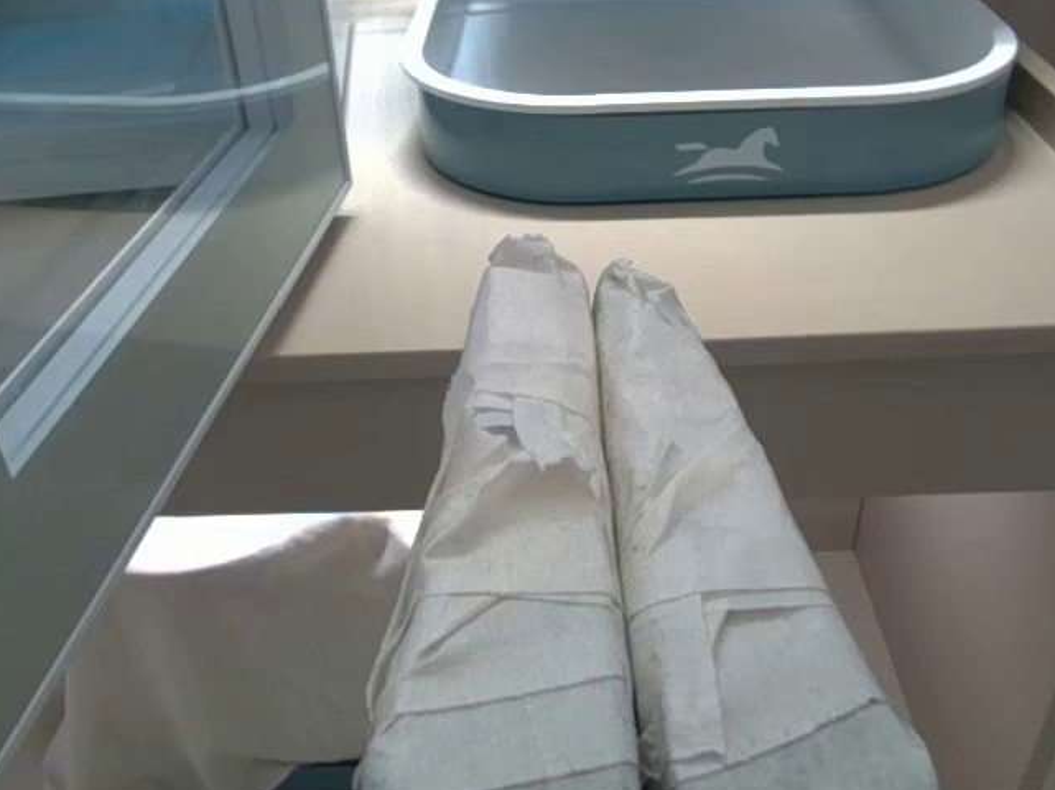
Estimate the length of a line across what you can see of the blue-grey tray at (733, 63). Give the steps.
Physical span: about 32.5 cm
Edge pixels: (410, 76), (1016, 53)
Span in the image = sqrt((1016 - 410)^2 + (76 - 53)^2) = 606 px
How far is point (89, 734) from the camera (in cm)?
77.7
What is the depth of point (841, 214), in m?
0.554
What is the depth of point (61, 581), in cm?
30.6
